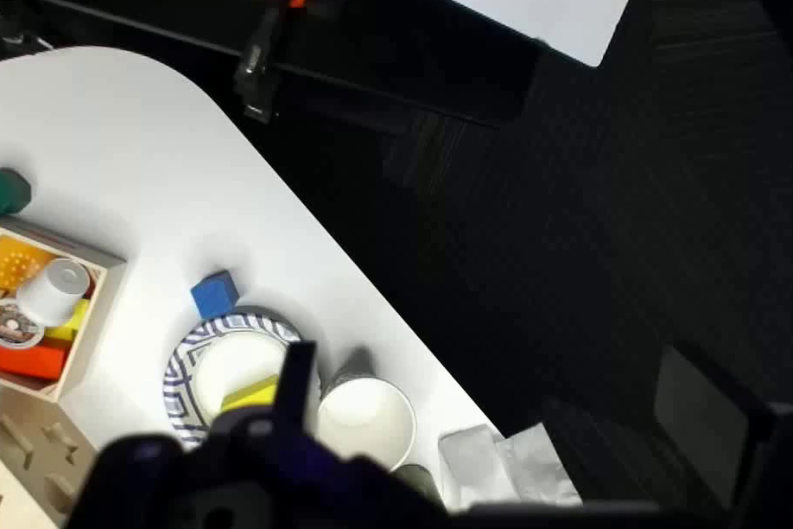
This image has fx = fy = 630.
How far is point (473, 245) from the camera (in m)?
1.46
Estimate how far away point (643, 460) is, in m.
1.56
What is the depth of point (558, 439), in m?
1.55
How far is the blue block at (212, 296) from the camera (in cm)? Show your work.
Physical span ≈ 3.9 cm
Edge pixels: (195, 303), (235, 288)
Span in the image = √((235 - 195)² + (303 - 288)²) = 43 px
Distance = focal length × physical span / span in the image = 630 × 3.9 / 43 = 57.1 cm
